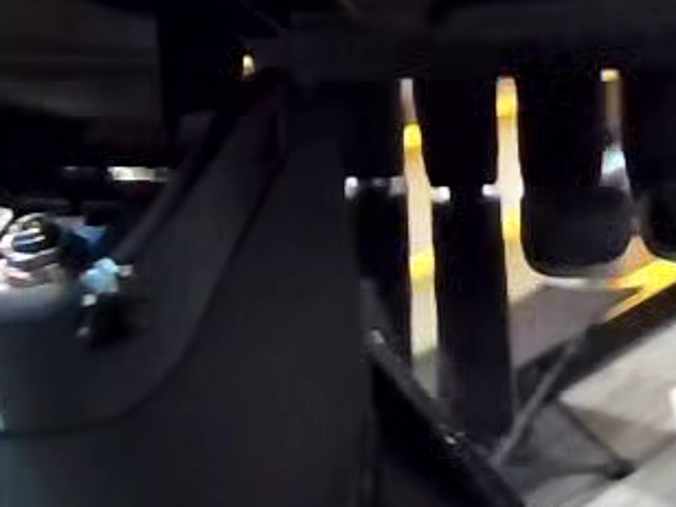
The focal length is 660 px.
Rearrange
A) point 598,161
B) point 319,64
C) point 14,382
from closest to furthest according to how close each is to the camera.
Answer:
point 14,382
point 319,64
point 598,161

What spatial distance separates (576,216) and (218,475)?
0.091 meters

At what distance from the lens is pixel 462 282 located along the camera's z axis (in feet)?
0.436

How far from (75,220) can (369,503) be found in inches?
1.69

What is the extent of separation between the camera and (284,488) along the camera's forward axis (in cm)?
7.0

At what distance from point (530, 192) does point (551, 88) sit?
0.023 m

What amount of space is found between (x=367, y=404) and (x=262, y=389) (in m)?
0.014

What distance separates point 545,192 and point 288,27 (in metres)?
0.074

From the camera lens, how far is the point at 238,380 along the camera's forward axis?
6.6cm

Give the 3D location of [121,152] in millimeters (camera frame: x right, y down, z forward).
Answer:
(-22, -10, 71)

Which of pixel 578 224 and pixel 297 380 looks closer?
pixel 297 380

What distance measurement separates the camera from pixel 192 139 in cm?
6.9

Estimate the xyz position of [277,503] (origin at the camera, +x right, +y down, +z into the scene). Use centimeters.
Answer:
(-0.5, 2.4, 7.0)

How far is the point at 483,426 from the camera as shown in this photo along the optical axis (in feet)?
0.429

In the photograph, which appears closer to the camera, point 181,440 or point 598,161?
point 181,440

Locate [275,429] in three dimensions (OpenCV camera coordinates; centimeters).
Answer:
(-0.6, 1.7, 6.9)

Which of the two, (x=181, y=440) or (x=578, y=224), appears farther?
(x=578, y=224)

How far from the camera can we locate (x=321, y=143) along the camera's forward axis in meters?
0.078

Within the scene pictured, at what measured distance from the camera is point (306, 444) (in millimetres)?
72

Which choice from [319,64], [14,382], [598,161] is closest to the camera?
[14,382]

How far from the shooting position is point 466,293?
0.436 ft

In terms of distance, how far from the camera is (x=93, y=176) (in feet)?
0.235

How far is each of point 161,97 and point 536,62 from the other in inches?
2.40
